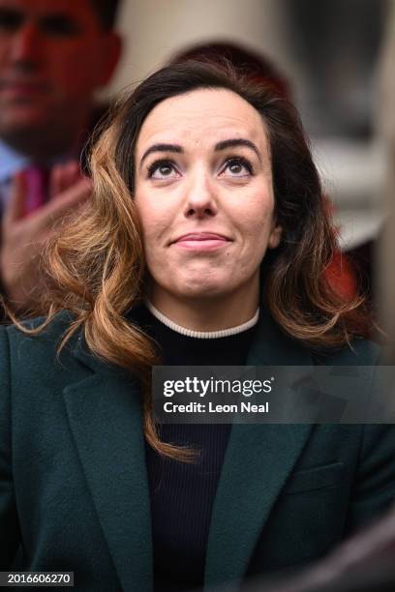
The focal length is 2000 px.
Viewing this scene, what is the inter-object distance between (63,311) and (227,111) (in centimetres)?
63

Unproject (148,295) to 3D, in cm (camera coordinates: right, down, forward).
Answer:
(-12, 0, 485)

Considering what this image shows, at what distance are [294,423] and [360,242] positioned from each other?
285 centimetres

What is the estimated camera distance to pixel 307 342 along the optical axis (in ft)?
16.0

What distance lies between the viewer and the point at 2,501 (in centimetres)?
441

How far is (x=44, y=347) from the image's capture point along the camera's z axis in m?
4.70

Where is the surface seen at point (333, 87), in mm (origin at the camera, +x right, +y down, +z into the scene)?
(646, -990, 9477)

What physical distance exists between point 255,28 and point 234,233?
160 inches

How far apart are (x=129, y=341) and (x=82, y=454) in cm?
30

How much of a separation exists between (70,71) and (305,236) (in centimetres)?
266

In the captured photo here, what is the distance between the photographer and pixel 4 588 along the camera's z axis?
14.4ft

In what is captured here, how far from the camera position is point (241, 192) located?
4641 millimetres

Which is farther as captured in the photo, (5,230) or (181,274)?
(5,230)

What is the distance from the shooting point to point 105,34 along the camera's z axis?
25.2 ft

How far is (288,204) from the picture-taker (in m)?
5.05

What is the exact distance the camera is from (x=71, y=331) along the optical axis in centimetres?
470

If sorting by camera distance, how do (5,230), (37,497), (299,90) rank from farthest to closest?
(299,90), (5,230), (37,497)

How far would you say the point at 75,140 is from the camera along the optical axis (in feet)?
25.2

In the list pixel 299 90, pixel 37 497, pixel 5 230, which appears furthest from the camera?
pixel 299 90

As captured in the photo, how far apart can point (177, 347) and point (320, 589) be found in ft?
7.79

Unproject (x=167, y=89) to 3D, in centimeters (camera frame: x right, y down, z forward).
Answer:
(-7, -50, 487)

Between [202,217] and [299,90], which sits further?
[299,90]
